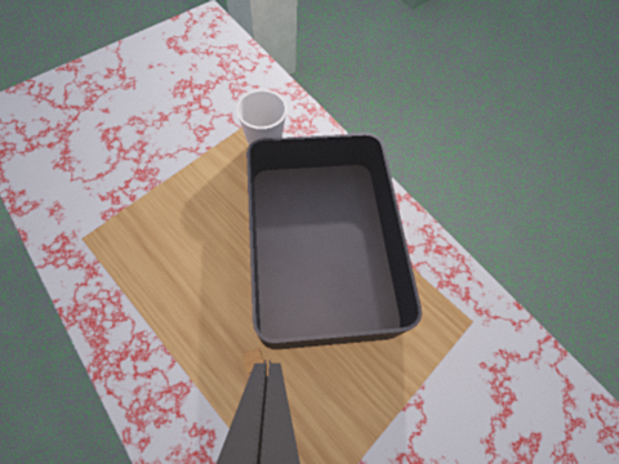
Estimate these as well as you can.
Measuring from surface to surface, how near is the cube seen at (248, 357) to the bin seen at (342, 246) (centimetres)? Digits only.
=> 0.8
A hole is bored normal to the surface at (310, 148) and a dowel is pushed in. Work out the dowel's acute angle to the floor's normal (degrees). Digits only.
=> 90
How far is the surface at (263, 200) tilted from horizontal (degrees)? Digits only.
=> 0
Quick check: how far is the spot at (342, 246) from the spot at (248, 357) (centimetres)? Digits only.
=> 22.0
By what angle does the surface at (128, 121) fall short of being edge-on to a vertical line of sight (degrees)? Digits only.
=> 90
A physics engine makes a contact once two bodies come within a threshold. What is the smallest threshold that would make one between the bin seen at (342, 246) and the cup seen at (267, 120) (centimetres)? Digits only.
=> 0.8
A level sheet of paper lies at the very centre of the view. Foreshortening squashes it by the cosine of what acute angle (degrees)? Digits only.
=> 24
